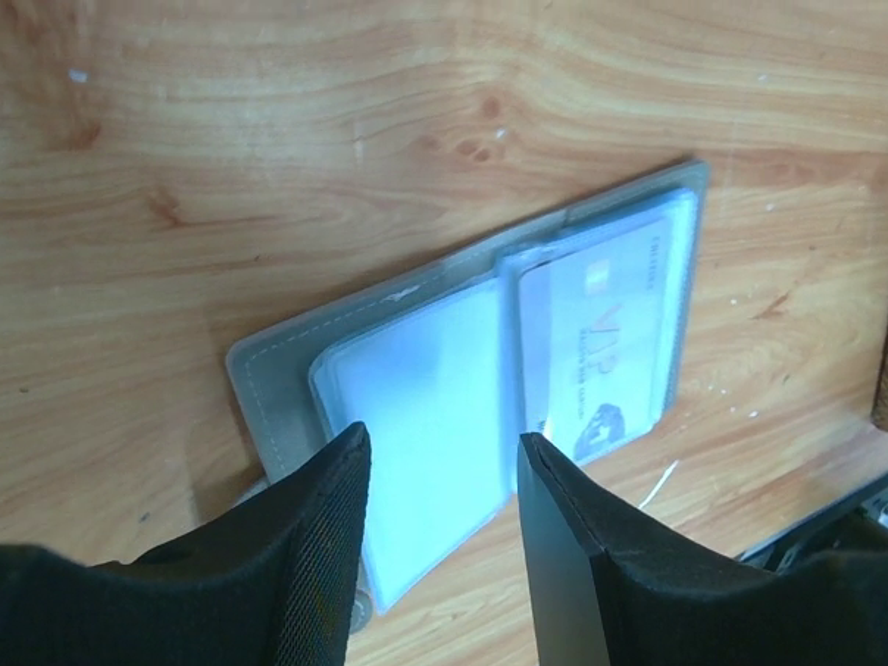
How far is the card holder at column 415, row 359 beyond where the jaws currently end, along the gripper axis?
Approx. 29 mm

